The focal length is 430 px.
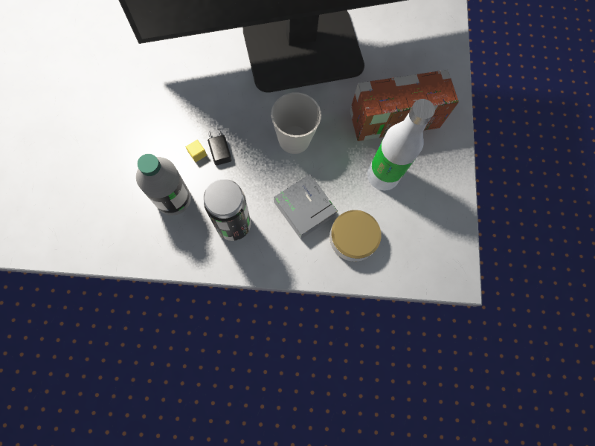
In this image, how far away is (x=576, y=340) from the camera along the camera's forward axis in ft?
5.453

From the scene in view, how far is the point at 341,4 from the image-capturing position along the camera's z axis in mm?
762

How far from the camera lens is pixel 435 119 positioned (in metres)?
0.784

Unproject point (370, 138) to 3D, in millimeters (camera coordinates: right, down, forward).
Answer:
(136, -159, 809)

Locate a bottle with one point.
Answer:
[400,147]

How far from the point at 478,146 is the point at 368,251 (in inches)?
54.85

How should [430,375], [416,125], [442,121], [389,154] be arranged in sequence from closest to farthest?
[416,125], [389,154], [442,121], [430,375]

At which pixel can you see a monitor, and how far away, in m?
(268, 43), 0.851 m

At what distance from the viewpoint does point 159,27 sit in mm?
718

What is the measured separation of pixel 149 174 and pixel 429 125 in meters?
0.510

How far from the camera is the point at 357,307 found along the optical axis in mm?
1662

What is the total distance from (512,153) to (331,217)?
1451 millimetres

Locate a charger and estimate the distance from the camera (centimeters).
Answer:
[219, 149], 77.3 centimeters

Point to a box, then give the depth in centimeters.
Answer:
(397,101), 73.2 centimeters

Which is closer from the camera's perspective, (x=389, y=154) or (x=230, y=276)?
(x=389, y=154)

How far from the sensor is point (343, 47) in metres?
0.855

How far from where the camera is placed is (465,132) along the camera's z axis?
82.5 cm

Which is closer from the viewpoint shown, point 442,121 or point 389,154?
point 389,154

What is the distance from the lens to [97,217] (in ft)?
2.460

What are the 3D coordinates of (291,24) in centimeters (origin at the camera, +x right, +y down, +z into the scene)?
(-1.2, -36.7, 79.7)

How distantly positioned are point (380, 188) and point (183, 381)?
1.158 meters
